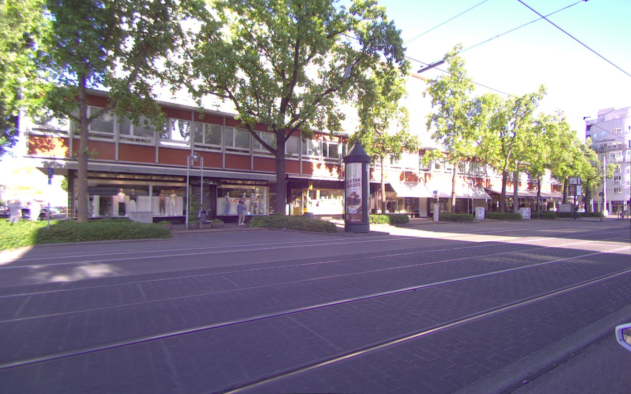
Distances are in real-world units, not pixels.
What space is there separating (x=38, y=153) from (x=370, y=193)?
92.7ft

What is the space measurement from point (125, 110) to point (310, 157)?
15135 millimetres

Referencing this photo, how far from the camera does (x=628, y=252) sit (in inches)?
389

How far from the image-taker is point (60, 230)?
42.5 ft

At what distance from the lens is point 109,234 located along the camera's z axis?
45.5ft

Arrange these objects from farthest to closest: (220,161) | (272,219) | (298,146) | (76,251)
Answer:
(298,146) → (220,161) → (272,219) → (76,251)

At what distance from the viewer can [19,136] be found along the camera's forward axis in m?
21.6

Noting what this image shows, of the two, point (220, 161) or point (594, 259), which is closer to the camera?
point (594, 259)

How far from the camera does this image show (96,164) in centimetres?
1972

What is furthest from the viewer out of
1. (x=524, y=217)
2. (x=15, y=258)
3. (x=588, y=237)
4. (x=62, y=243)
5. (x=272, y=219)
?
(x=524, y=217)

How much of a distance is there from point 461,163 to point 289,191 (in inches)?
927

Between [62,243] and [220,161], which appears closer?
[62,243]

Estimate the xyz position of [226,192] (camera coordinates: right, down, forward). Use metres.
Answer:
(-7.61, -0.57, 26.98)

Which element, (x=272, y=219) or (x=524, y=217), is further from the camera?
(x=524, y=217)

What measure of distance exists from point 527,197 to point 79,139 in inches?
2455

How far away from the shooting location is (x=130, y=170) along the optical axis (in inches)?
879

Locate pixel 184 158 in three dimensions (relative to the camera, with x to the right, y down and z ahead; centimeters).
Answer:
(-927, -271, 2242)

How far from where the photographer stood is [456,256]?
356 inches

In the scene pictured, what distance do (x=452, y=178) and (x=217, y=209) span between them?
23.9 m

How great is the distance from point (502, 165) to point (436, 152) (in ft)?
41.5

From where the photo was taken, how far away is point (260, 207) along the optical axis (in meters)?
32.4

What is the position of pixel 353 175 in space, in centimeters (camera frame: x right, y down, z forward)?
(212, -134, 1915)

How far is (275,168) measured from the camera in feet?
87.0
